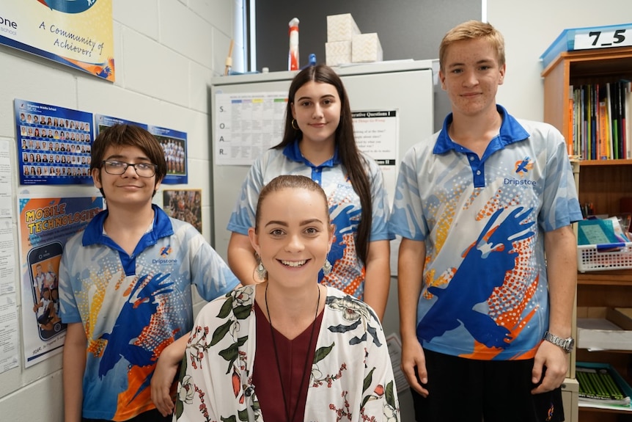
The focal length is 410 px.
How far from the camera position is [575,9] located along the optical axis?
2.14 meters

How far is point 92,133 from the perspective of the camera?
1420mm

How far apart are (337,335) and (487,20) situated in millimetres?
2045

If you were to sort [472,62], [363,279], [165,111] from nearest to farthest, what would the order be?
[472,62] < [363,279] < [165,111]

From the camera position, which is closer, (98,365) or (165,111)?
(98,365)

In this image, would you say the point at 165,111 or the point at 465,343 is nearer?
the point at 465,343

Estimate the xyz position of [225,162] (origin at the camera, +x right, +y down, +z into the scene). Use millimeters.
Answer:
(-481, -257, 2201)

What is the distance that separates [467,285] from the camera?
1261 mm

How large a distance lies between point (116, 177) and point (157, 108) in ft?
2.16

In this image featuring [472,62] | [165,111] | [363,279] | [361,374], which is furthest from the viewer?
[165,111]

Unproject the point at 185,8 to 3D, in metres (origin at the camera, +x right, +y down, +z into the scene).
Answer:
(-0.63, -0.97, 1.99)

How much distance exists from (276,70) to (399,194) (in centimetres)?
161

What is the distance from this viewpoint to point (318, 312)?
1077 millimetres

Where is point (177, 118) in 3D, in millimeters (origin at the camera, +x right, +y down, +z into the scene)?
(-652, -434, 1946)

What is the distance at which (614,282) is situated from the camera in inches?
70.5

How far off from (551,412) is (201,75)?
6.74 feet

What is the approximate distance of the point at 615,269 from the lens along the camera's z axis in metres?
1.78

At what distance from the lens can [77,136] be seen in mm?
1351

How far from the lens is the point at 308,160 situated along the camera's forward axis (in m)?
1.47

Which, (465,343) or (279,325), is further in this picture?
(465,343)

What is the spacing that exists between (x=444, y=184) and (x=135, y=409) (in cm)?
117

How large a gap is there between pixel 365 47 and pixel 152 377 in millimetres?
1700

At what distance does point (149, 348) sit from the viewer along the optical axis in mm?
1285
